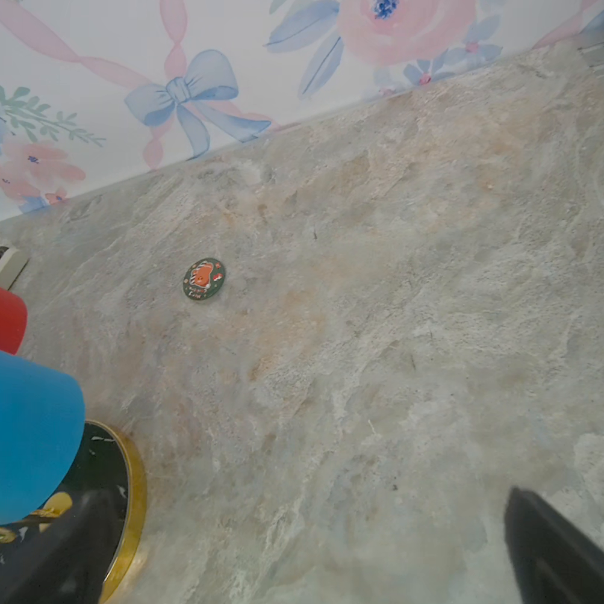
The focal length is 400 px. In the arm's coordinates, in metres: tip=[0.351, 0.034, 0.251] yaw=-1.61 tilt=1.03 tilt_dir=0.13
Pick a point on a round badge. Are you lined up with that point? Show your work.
Round badge: at (205, 276)
Spot straight below the gripper: (397, 531)
Gap right in the picture ≈ -0.178 m
Gap up in the picture ≈ 0.230 m
Picture right, in the arm's axes = (cos(yaw), sin(yaw)) = (cos(-1.61), sin(-1.61)) = (-0.039, -0.999)
Picture up, in the arm's axes = (-sin(yaw), cos(yaw)) = (0.999, -0.039)
Move = gap right × picture right + gap up × picture up = -0.178 × (-0.039, -0.999) + 0.230 × (0.999, -0.039) = (0.237, 0.169) m
New position = tip + move = (0.351, 0.034) + (0.237, 0.169) = (0.588, 0.203) m
Length of the move = √(0.237² + 0.169²) = 0.291 m
Lined up (within 0.02 m)? 0.291 ≥ 0.02, so no
